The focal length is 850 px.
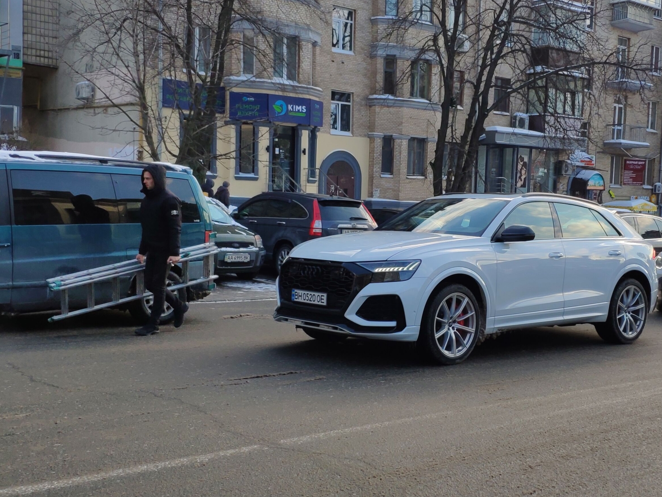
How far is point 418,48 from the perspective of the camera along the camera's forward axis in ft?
116

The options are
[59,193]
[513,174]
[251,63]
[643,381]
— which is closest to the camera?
[643,381]

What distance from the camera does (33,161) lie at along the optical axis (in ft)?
32.1

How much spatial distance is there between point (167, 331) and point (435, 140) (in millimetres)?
27689

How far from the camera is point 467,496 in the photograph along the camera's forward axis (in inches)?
179

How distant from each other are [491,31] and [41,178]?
15966 millimetres

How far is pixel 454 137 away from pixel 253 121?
730cm

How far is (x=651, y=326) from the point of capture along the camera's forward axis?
12166 millimetres

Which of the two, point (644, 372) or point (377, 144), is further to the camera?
point (377, 144)

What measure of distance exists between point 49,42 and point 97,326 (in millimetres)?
27664

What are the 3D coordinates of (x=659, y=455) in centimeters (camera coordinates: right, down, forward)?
(210, 132, 530)

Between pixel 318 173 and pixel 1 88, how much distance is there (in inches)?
483

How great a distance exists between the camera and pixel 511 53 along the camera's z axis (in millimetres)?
23054

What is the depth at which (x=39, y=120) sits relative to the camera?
36.3 metres

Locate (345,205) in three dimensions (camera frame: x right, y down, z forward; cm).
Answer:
(32, -92, 1842)

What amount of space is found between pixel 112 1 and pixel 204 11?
24.6 ft

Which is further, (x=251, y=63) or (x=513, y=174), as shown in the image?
(x=513, y=174)

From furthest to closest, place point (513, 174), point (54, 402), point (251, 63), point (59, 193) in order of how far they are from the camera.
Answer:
1. point (513, 174)
2. point (251, 63)
3. point (59, 193)
4. point (54, 402)

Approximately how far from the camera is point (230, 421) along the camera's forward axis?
19.5 ft

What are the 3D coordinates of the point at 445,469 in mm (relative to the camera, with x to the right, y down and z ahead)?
(678, 1305, 4997)

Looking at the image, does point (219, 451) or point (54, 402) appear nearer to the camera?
point (219, 451)

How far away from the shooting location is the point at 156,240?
949 centimetres

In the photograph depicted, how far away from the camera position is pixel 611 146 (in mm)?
44309
